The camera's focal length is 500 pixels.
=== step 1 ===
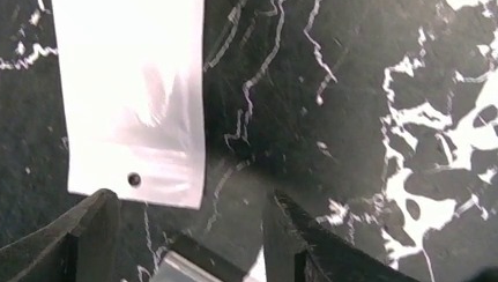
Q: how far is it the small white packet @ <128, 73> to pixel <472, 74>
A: 126 mm
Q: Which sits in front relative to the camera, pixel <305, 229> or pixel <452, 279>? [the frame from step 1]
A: pixel <305, 229>
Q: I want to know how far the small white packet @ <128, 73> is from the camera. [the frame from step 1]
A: 194 mm
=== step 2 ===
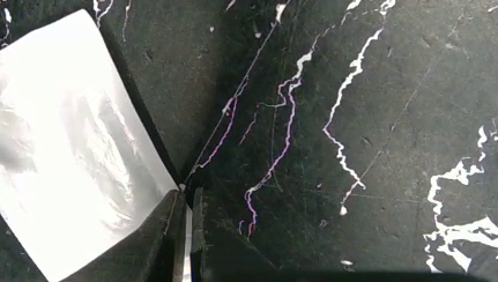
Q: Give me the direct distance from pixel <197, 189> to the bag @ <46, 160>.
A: 48 mm
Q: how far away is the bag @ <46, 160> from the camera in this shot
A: 152 mm
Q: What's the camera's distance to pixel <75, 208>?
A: 157 mm
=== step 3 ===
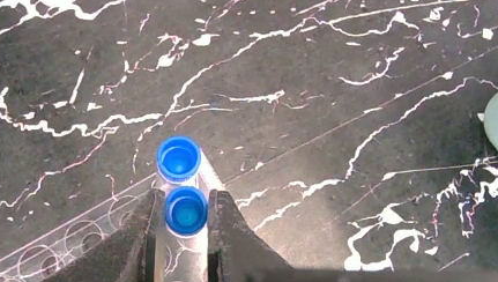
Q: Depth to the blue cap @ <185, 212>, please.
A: 140 mm
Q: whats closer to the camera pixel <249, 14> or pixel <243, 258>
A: pixel <243, 258>
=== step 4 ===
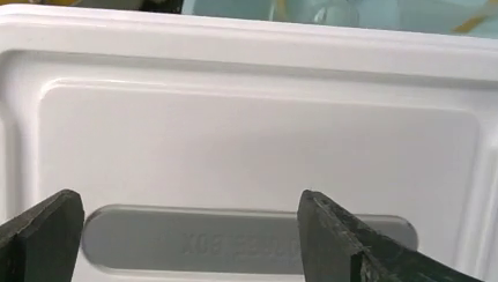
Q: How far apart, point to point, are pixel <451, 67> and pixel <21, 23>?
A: 188 mm
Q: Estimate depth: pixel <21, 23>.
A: 208 mm
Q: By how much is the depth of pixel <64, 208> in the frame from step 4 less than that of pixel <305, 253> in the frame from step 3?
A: 99 mm
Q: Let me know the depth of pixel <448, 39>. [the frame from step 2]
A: 125 mm
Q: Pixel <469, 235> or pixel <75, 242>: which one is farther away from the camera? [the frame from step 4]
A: pixel <469, 235>
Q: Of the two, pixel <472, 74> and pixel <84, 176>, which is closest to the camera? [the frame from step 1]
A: pixel <472, 74>
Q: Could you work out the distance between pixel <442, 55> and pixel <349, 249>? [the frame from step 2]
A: 61 mm
